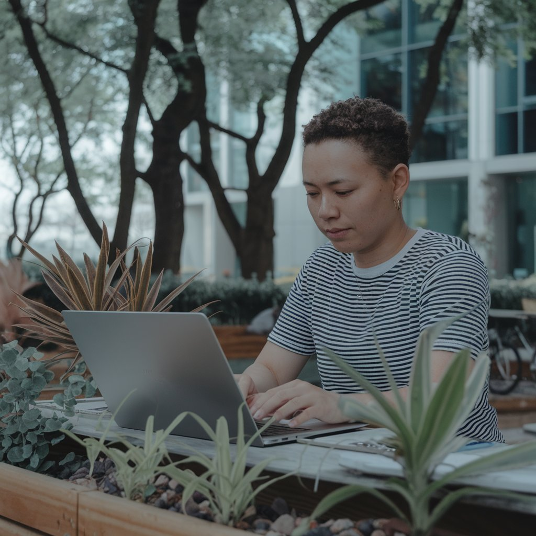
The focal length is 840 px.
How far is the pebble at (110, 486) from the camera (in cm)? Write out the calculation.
Edge pixels: (111, 477), (111, 494)
True size ≈ 2.9 cm
Size in pixels = 494 − 477 = 17 px
Distance from the camera = focal length × true size / size in pixels = 840 × 2.9 / 17 = 143.3 cm
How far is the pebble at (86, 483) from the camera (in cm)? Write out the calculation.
Edge pixels: (71, 482), (96, 483)
True size ≈ 4.4 cm
Size in pixels = √((96 − 71)² + (483 − 482)²) = 25 px
Distance from the camera = focal length × true size / size in pixels = 840 × 4.4 / 25 = 147.8 cm
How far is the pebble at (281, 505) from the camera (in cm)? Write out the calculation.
Edge pixels: (271, 507), (289, 507)
True size ≈ 2.8 cm
Size in pixels = 289 − 271 = 18 px
Distance from the camera = focal length × true size / size in pixels = 840 × 2.8 / 18 = 130.7 cm
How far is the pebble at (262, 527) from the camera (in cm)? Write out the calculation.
Edge pixels: (252, 526), (269, 526)
True size ≈ 2.5 cm
Size in pixels = 269 − 252 = 17 px
Distance from the camera = focal length × true size / size in pixels = 840 × 2.5 / 17 = 123.5 cm
